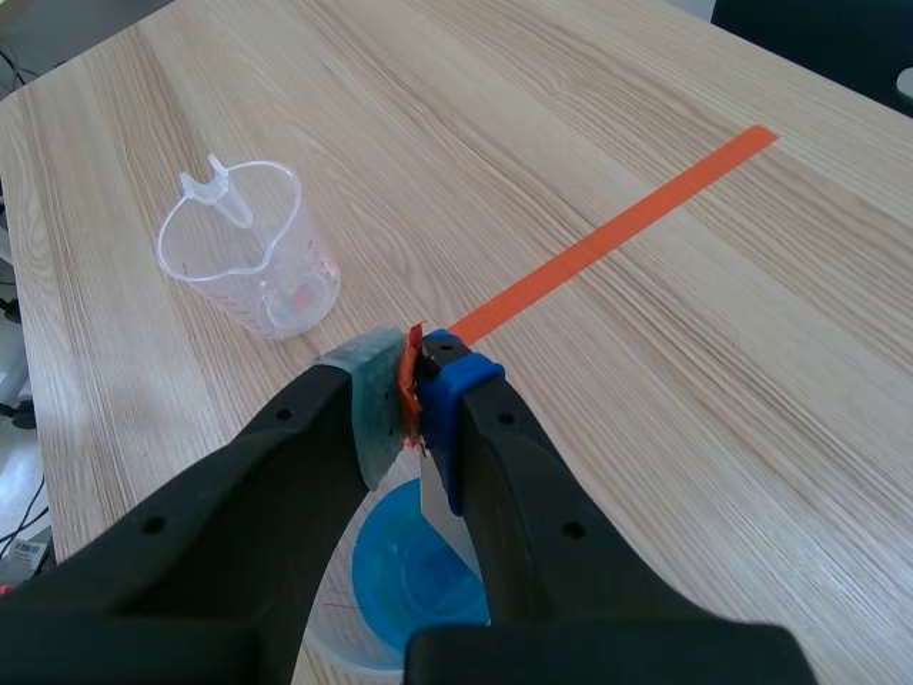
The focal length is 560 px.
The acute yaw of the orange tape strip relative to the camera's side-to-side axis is 31°.
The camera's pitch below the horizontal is 57°.
